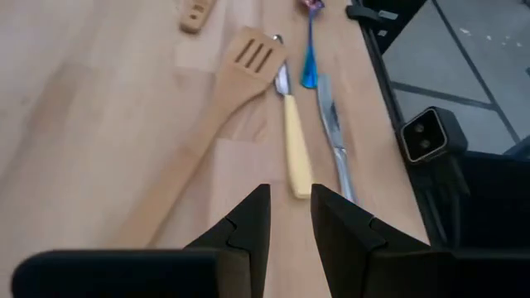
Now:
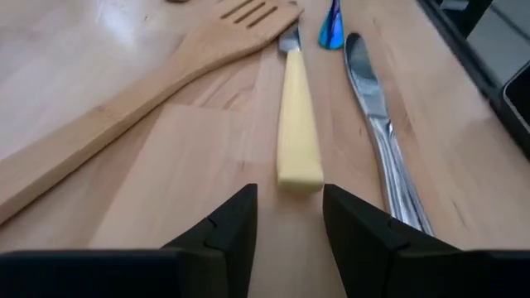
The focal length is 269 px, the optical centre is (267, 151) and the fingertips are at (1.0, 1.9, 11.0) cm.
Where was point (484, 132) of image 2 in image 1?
[391, 154]
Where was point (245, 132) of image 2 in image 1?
[268, 158]
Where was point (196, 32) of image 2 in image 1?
[222, 77]
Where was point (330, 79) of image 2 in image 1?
[310, 115]
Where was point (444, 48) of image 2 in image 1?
[377, 87]
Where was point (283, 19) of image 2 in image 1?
[277, 63]
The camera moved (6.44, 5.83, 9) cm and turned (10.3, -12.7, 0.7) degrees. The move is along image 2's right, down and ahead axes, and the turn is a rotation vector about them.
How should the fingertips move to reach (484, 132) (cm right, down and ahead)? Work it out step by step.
Match in image 1: (391, 154)
Lens distortion: small
With the camera's turn undone = (391, 154) rotated by (-10.3, 12.7, -0.7) degrees = (477, 205)
Disparity in y = 205 - 132 = 73 px
Pixels from centre = 205 - 151 = 54 px
Depth = (focal length * move down - pixels from centre * move ahead) / disparity = (269 * 5.83 - 54 * 9) / 73 = (1568.27 - 486) / 73 = 1082.27 / 73 = 14.8 cm
Right of the camera ~ 12.2 cm
Down from the camera ~ -1.1 cm
Offset = (right, down, depth) - fingertips = (12.2, -1.1, 14.8) - (1.0, 1.9, 11.0) = (11.2, -3.0, 3.8) cm
If I closed now, would that point be between the fingertips? no
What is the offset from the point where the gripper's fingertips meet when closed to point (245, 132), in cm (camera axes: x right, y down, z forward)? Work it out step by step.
Match in image 1: (268, 158)
Lens distortion: small
With the camera's turn undone = (268, 158) rotated by (-10.3, 12.7, -0.7) degrees = (330, 208)
Disparity in x = 330 - 245 = 85 px
Pixels from centre = 330 - 267 = 63 px
Depth = (focal length * move right - pixels from centre * move ahead) / disparity = (269 * 6.44 - 63 * 9) / 85 = (1732.36 - 567) / 85 = 1165.36 / 85 = 13.7 cm
Right of the camera = (x - centre x) * depth / focal length = (245 - 267) * 13.7 / 269 = -1.1 cm
Down from the camera = (y - centre y) * depth / focal length = (132 - 151) * 13.7 / 269 = -1.0 cm
Offset = (right, down, depth) - fingertips = (-1.1, -1.0, 13.7) - (1.0, 1.9, 11.0) = (-2.1, -2.9, 2.7) cm
If I closed now, would that point be between the fingertips? no
